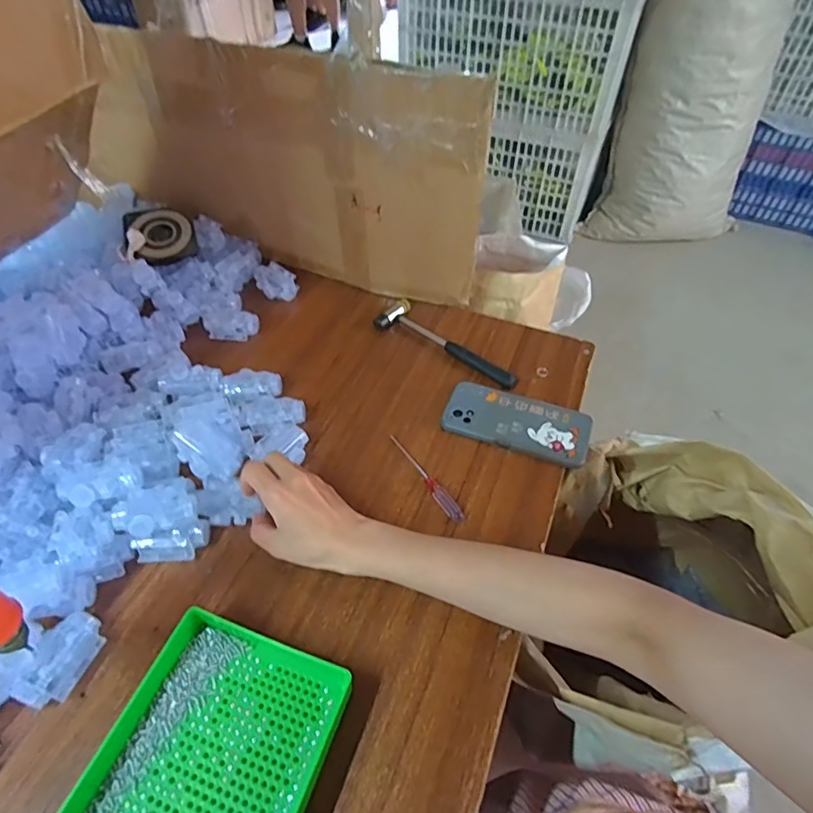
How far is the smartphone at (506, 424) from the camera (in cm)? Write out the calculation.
Edge pixels: (447, 401), (589, 444)
Real size parallel to the image plane ~ 17.2 cm
Size in the image = sqrt((589 - 447)**2 + (444 - 401)**2) = 148 px
Focal length ~ 510 px
Depth = focal length * real size / size in the image = 510 * 17.2 / 148 = 59.3 cm
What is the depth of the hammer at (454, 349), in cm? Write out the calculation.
Edge pixels: (379, 314), (517, 380)
Real size parallel to the image plane ~ 20.2 cm
Size in the image = sqrt((517 - 379)**2 + (380 - 314)**2) = 153 px
Depth = focal length * real size / size in the image = 510 * 20.2 / 153 = 67.3 cm
